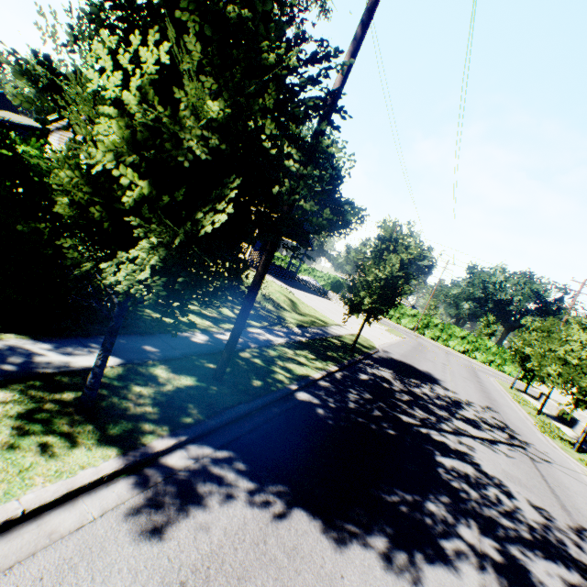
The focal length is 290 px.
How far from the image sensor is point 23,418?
3584 mm

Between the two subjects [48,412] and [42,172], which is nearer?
[48,412]

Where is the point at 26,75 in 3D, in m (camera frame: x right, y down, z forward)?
(-2.58, -2.10, 2.83)

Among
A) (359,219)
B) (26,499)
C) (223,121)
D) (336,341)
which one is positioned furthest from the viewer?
(359,219)

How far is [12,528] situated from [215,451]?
7.70ft

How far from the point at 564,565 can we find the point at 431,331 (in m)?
44.3

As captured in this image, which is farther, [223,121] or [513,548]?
[513,548]

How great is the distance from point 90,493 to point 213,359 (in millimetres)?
4133

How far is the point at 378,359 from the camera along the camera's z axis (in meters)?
16.1

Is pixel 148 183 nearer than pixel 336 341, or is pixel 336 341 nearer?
pixel 148 183

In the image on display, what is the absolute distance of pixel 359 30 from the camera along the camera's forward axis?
218 inches

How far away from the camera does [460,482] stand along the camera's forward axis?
6719 mm

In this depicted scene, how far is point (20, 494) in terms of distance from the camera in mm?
2803

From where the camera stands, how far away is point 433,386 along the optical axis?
49.5 ft

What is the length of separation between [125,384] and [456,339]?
4772 centimetres

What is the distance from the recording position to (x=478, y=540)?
16.5ft

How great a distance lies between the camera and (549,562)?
17.3 ft

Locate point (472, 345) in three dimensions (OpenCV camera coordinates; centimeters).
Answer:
(2608, 754, 4269)

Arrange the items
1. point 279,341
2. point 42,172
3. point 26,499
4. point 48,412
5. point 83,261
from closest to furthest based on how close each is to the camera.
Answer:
1. point 26,499
2. point 83,261
3. point 48,412
4. point 42,172
5. point 279,341

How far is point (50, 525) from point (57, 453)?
78 cm

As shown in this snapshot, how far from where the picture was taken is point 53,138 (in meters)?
23.4

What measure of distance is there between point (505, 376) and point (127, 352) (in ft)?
149

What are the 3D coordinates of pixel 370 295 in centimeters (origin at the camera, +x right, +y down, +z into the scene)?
(354, 11, 1357)
